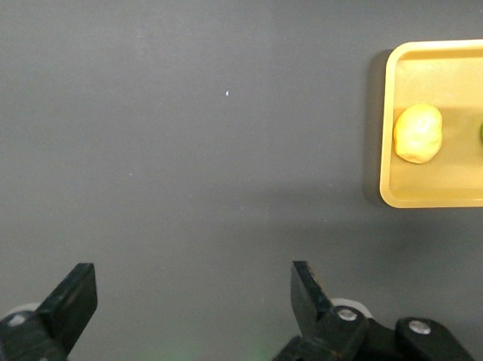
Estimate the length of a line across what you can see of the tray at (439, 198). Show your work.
Actual size ≈ 26.1 cm
Opposite edges: (434, 42), (434, 206)
Size in pixels = 206 - 42 = 164 px
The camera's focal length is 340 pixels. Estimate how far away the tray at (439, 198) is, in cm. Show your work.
Distance = focal length · actual size / size in pixels = 340 · 26.1 / 164 = 54.1 cm
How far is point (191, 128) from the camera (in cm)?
56.9
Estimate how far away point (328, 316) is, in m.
0.11
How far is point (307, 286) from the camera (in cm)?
12.6
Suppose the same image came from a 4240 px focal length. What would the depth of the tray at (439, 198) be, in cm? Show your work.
Distance = focal length · actual size / size in pixels = 4240 · 26.1 / 164 = 674.8 cm
